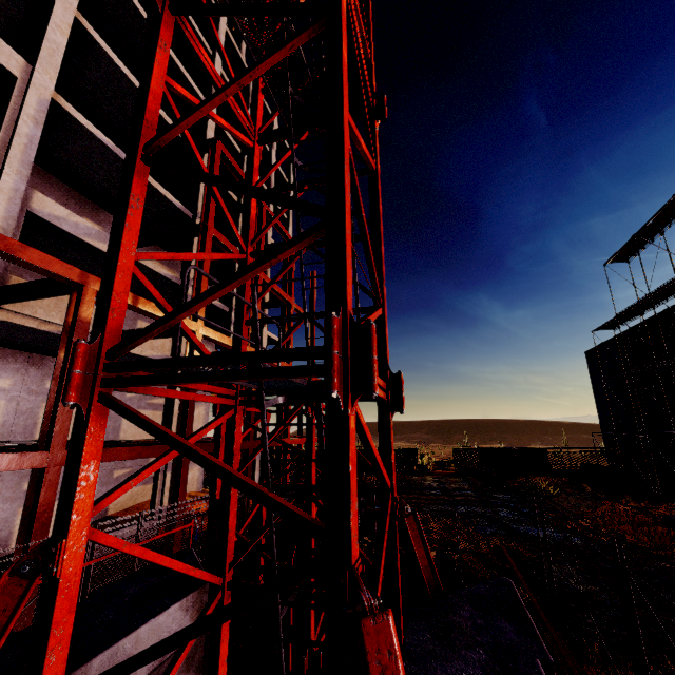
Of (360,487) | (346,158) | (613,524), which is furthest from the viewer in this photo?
(613,524)

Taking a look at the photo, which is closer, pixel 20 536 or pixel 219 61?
pixel 20 536

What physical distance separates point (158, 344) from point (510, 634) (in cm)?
2129

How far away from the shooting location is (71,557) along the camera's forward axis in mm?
2701

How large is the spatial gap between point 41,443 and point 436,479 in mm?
30426

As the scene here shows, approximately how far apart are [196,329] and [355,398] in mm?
10484

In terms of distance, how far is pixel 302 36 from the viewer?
3559 millimetres

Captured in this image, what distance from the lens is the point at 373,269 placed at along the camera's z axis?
4.48 metres

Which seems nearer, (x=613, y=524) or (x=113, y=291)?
(x=113, y=291)

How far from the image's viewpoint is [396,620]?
3.90 m

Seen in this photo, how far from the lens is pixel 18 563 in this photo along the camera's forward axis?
2584mm

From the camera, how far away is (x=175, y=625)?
400 centimetres

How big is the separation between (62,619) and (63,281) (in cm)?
753

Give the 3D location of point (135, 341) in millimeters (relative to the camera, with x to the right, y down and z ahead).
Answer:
(-1840, 34, 3074)

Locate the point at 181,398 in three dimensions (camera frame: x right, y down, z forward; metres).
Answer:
(-1.89, 0.74, 4.09)

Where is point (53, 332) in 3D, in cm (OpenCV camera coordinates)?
(-935, -16, 1110)

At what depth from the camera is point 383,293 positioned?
499 centimetres

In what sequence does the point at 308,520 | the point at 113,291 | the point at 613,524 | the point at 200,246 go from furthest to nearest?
the point at 613,524
the point at 200,246
the point at 113,291
the point at 308,520

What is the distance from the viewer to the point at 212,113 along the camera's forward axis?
206 inches

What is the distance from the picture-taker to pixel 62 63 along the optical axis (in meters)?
14.4

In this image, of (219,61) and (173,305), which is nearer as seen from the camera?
(173,305)

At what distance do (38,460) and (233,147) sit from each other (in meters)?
23.2

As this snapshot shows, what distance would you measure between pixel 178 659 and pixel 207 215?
1289cm
